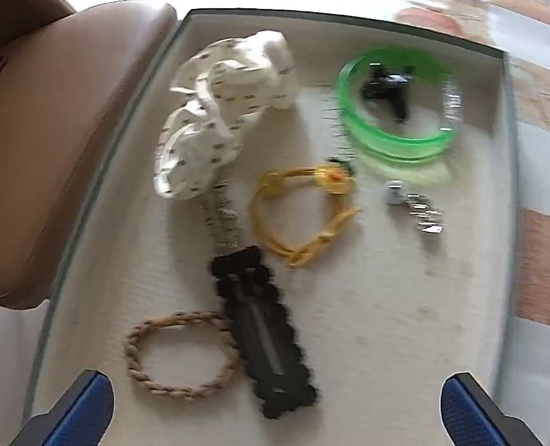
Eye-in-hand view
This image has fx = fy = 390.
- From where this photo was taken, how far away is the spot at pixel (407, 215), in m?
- ~0.196 m.
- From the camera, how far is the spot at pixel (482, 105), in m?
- ~0.216 m.
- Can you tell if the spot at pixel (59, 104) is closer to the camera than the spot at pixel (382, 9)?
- No.
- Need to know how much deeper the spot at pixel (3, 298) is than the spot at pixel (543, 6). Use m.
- ~0.116 m.
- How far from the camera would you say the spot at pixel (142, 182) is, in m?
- ~0.224 m.
